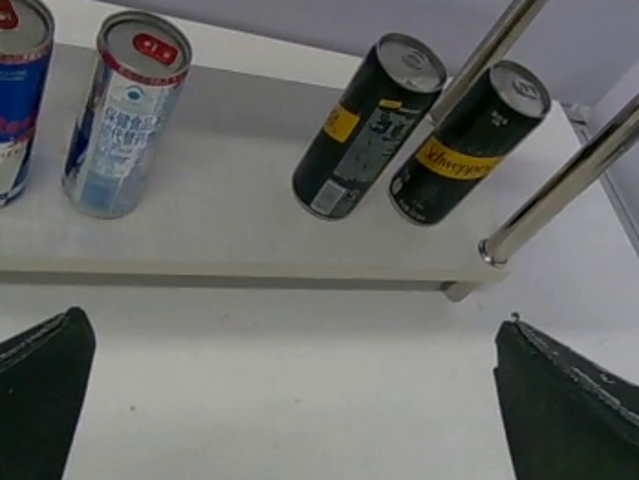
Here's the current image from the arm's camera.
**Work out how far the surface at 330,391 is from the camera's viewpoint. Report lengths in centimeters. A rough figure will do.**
About 56cm.

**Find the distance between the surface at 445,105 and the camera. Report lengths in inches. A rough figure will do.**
About 27in.

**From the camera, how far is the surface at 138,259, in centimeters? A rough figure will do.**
About 47cm.

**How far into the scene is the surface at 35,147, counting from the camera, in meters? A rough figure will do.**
About 0.49m.

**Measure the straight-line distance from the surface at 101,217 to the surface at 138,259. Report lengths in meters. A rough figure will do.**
About 0.04m.

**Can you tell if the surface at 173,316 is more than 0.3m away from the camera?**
Yes.

